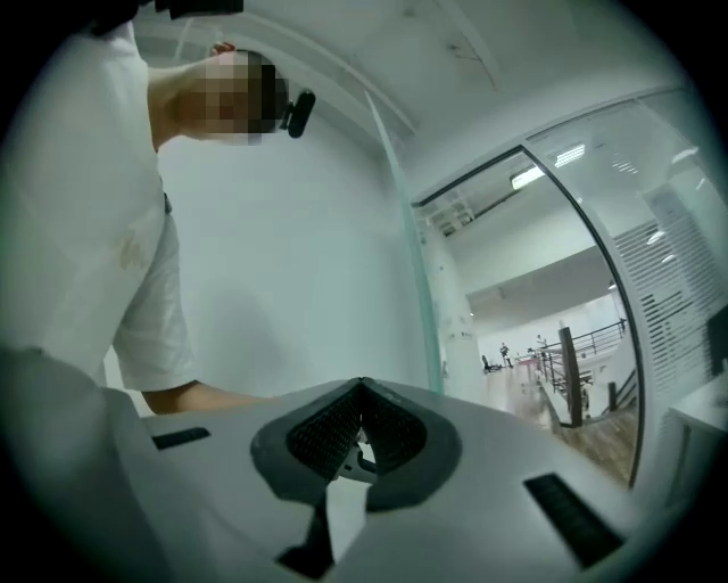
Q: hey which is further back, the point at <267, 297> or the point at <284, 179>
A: the point at <284, 179>
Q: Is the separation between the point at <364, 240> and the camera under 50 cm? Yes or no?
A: no
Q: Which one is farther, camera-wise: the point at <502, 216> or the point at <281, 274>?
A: the point at <502, 216>
